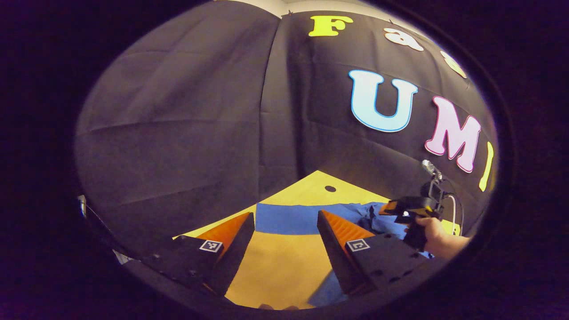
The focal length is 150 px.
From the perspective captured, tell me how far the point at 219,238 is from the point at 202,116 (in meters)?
0.620

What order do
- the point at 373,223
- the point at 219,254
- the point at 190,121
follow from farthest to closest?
1. the point at 190,121
2. the point at 373,223
3. the point at 219,254

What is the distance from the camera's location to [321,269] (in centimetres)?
22.9

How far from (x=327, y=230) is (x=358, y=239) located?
0.036 metres

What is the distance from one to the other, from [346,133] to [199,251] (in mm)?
656

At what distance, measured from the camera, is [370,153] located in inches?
21.22

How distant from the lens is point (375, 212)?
0.385m

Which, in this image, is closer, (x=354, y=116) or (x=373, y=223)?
(x=373, y=223)

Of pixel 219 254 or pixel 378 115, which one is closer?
pixel 219 254

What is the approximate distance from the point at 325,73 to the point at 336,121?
0.896 ft

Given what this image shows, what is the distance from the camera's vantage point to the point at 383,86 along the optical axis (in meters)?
0.381

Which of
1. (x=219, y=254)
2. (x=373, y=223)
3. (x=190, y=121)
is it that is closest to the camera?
(x=219, y=254)

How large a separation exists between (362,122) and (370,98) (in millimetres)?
127

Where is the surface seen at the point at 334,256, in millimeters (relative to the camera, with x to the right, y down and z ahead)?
(38, 78, 80)

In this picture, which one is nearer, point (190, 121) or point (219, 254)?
point (219, 254)

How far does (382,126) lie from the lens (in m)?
0.460

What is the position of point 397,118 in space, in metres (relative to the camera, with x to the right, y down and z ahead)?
(0.457, -0.211, 0.401)

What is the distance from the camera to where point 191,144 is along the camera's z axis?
533 mm

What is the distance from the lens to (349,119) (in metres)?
0.545

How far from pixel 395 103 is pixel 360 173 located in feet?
1.314

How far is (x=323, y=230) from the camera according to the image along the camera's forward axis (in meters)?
0.119

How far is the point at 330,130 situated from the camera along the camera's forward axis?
62.7cm
